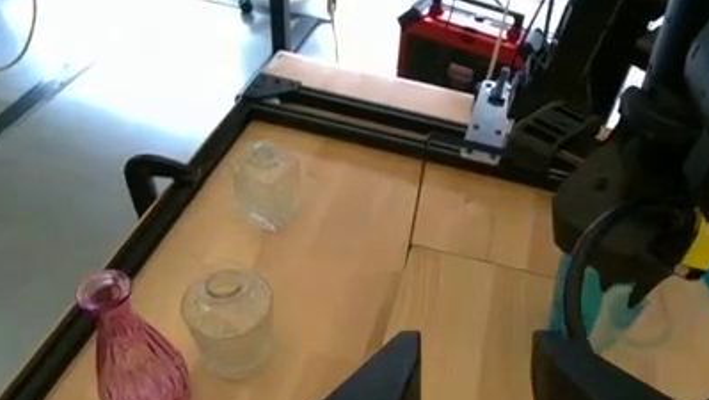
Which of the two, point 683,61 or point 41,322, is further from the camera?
point 41,322

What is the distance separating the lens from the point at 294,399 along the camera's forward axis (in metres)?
0.50

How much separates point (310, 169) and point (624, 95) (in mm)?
483

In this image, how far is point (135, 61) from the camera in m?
2.40

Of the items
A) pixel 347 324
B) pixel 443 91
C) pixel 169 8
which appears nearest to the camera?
pixel 347 324

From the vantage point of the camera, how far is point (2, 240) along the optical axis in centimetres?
171.3

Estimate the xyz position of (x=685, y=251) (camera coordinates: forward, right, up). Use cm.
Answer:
(27.1, 16.6, -2.5)

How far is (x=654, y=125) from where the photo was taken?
259 millimetres

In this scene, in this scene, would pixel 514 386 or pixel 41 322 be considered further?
pixel 41 322

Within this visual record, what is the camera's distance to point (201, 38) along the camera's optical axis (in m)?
2.56

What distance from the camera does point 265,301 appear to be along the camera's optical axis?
1.565ft

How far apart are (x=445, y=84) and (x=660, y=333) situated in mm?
1700

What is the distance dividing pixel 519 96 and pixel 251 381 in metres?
0.41

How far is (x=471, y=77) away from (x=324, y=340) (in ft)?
5.64

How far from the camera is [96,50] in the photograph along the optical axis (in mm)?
2438

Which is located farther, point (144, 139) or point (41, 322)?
point (144, 139)

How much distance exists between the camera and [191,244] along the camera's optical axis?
62.3 cm

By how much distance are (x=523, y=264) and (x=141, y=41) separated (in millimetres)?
2273

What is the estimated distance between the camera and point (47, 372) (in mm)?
497

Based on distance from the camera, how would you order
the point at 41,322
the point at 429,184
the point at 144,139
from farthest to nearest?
the point at 144,139
the point at 41,322
the point at 429,184

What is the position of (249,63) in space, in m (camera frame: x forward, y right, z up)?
(2.444, -0.413, 0.546)

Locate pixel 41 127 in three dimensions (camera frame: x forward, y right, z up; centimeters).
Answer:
(208.3, -104.0, 23.7)

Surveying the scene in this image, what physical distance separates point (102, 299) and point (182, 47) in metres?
2.27
